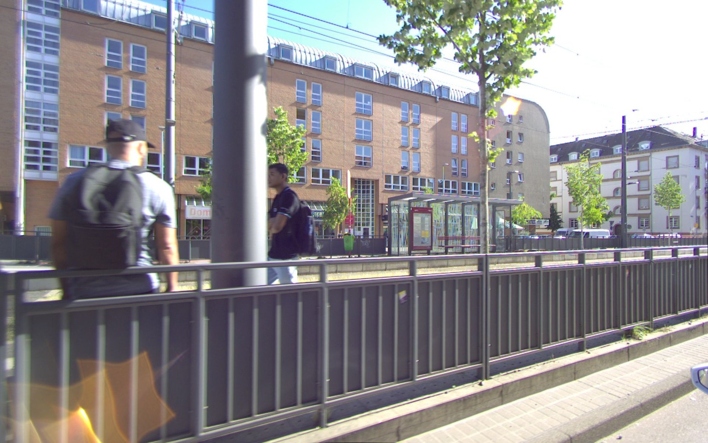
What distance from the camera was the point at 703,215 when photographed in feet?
194

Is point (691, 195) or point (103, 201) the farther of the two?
point (691, 195)

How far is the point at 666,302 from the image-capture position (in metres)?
4.62

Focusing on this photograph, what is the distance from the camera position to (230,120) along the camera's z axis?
83.5 inches

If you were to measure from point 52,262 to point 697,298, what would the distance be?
715 cm

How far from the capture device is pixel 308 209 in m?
3.36

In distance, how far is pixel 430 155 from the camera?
44004 mm

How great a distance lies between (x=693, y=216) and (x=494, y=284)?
260 feet

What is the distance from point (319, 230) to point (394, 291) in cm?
517

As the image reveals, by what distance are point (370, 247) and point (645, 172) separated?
67.5 metres

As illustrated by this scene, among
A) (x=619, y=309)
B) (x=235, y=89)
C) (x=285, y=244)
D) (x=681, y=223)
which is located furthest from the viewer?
(x=681, y=223)

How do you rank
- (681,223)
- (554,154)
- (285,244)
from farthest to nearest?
(554,154) → (681,223) → (285,244)

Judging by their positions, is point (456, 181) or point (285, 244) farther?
point (456, 181)

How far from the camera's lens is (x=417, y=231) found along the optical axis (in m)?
18.0

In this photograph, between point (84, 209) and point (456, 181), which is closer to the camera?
point (84, 209)

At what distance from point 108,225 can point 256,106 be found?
111 centimetres

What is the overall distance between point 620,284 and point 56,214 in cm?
495

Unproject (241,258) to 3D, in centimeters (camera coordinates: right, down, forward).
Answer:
(-68, 19, 215)

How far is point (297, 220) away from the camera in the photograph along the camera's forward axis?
11.0 feet

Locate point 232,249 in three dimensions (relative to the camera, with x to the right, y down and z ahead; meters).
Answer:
(-0.72, 0.14, 2.11)

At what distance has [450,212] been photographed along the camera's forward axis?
19311 mm

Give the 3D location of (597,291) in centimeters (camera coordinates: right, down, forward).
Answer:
(250, 67, 378)

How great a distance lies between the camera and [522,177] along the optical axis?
51.3 m
